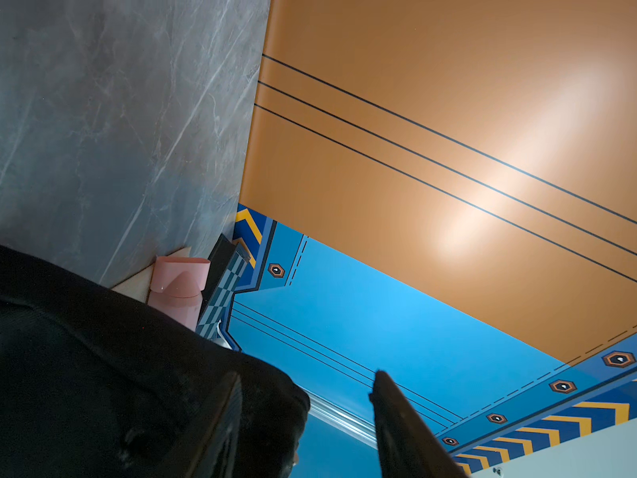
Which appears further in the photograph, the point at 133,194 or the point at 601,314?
the point at 601,314

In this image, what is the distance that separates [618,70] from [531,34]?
108 mm

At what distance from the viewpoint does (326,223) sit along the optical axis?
0.556m

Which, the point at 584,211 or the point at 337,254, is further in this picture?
the point at 337,254

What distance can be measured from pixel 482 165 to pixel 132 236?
48.4cm

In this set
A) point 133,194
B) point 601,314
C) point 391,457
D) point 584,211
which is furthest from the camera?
point 601,314

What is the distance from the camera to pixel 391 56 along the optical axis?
0.379 m

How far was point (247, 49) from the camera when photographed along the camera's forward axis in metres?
0.335

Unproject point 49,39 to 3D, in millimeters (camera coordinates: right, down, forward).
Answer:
(-151, -105, 142)

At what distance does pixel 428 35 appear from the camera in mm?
357

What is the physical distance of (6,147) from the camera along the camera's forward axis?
0.471ft

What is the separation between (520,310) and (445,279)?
0.493 feet

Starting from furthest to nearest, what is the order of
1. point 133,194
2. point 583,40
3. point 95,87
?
point 583,40 > point 133,194 > point 95,87

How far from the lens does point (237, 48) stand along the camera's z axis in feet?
1.035

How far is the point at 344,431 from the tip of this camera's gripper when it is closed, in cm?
99.6

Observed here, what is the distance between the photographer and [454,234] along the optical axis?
1.620ft

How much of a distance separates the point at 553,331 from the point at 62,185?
76.2cm

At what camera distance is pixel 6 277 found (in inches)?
5.41

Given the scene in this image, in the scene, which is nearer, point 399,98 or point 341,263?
point 399,98

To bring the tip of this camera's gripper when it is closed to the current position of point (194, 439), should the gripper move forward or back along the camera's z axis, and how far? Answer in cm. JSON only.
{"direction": "back", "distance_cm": 3.3}

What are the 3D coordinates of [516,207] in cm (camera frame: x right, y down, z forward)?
(31.8, -4.8, 44.1)

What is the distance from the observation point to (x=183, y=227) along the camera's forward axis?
367mm

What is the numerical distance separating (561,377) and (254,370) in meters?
0.750

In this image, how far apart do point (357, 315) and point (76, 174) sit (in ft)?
1.982

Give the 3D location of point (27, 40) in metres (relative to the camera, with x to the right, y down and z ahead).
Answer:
(-0.154, -0.098, 0.134)

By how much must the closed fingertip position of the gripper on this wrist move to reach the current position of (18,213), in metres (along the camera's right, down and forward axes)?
(-0.187, -0.064, 0.066)

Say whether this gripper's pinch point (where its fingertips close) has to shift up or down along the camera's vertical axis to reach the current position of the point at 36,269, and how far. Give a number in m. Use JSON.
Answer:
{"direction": "up", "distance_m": 0.033}
